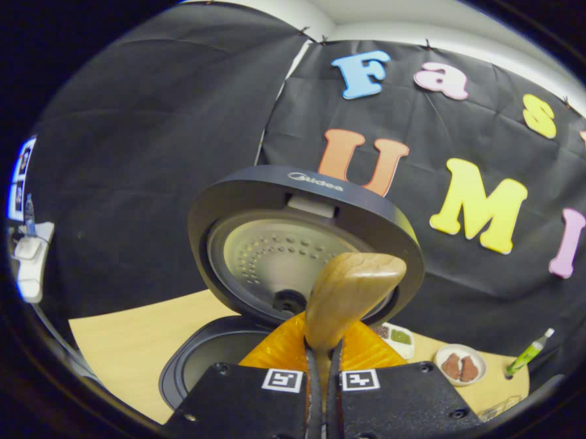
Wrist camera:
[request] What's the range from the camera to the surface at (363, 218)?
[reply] I'd say 11.9 cm.
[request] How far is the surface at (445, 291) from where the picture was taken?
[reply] 54.5 cm or so.
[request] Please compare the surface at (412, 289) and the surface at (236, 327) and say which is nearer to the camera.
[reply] I'd say the surface at (412, 289).
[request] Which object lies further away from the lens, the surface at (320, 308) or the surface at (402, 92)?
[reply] The surface at (402, 92) is farther.
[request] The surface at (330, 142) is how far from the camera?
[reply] Roughly 73.2 cm.
